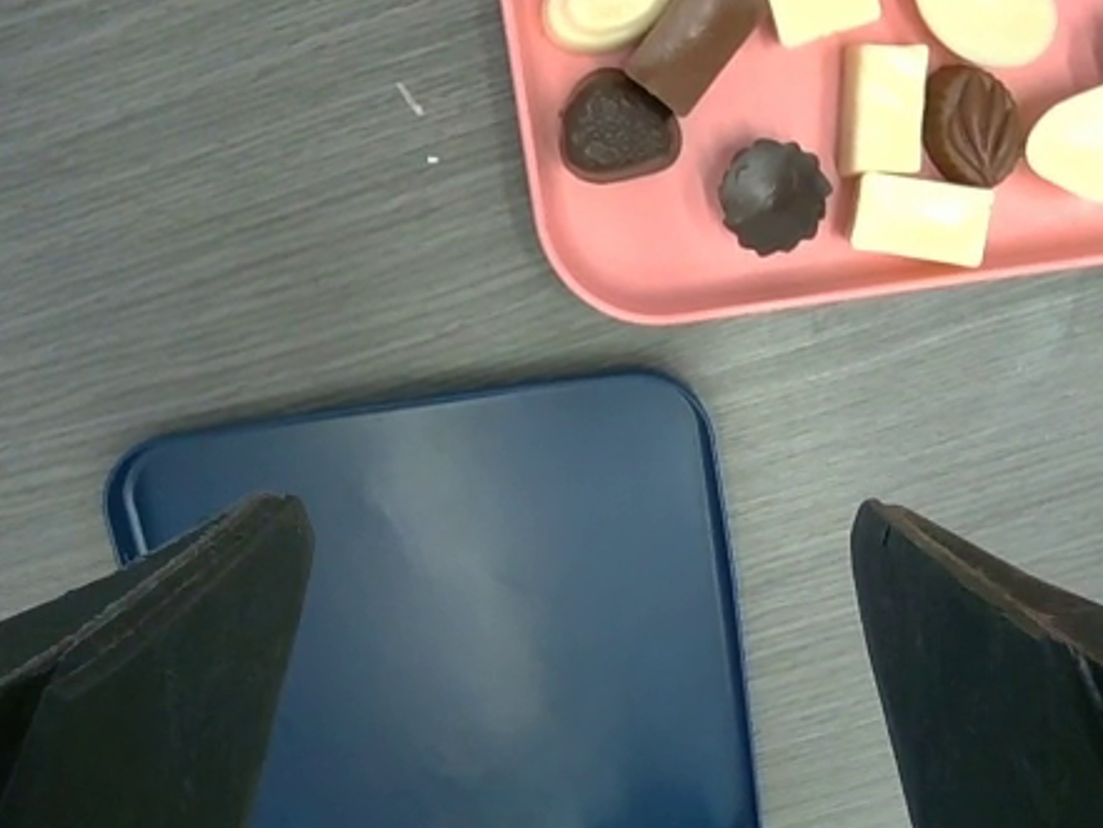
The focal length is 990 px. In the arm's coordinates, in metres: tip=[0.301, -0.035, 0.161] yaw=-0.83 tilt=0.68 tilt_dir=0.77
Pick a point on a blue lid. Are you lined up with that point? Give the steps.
Blue lid: at (511, 746)
Where the gripper would land if lowered straight down: (592, 359)
Error right in the image ≈ -0.026 m
Error up in the image ≈ -0.131 m
Image right, in the arm's axes = (cos(yaw), sin(yaw)) = (cos(-0.83), sin(-0.83)) = (0.675, -0.738)
Image up, in the arm's axes = (-sin(yaw), cos(yaw)) = (0.738, 0.675)
Move = error right × image right + error up × image up = -0.026 × (0.675, -0.738) + (-0.131) × (0.738, 0.675) = (-0.114, -0.069) m
Target = tip + move = (0.301, -0.035) + (-0.114, -0.069) = (0.187, -0.104) m
Length of the move = √((-0.114)² + (-0.069)²) = 0.133 m
Lined up (within 0.02 m)? 0.133 ≥ 0.02, so no
